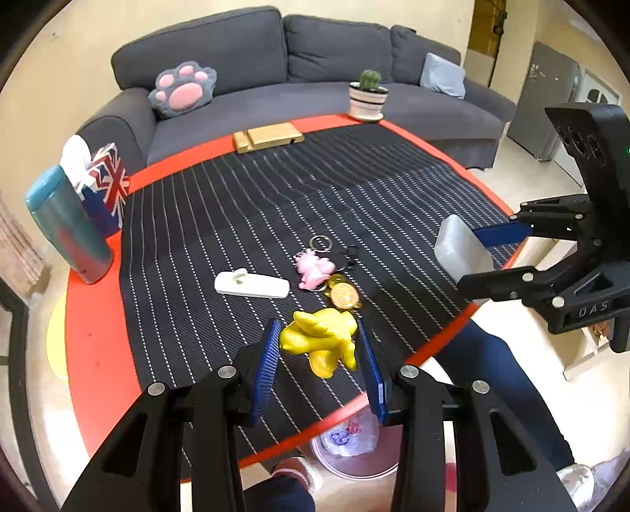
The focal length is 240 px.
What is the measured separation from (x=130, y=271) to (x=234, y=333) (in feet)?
0.53

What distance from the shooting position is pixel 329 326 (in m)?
0.10

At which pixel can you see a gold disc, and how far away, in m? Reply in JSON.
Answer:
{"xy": [343, 295], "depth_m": 0.217}

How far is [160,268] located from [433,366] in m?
0.72

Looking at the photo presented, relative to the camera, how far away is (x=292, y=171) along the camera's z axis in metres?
0.35

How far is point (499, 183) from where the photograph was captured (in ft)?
4.22

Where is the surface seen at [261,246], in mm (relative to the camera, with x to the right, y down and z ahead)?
(-60, -20, 261)

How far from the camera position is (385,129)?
490mm

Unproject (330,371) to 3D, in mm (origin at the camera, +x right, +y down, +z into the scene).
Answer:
(7, 51, 109)

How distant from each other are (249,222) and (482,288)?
0.24 meters

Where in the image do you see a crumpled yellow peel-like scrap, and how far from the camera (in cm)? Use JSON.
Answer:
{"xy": [323, 342], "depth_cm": 10.3}

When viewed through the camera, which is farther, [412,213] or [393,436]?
[393,436]

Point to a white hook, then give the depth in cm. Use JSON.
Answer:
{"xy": [252, 284], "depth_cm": 22.7}

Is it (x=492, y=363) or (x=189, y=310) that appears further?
(x=492, y=363)

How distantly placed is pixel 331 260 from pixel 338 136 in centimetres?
32.8

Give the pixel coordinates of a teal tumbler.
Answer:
(67, 224)

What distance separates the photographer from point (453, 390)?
2.65 inches

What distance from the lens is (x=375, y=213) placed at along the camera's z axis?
0.994ft

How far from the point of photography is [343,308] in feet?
0.70

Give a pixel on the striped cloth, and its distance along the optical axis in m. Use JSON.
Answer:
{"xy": [275, 205], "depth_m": 0.293}

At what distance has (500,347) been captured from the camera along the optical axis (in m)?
0.28

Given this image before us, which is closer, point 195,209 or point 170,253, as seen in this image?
point 170,253
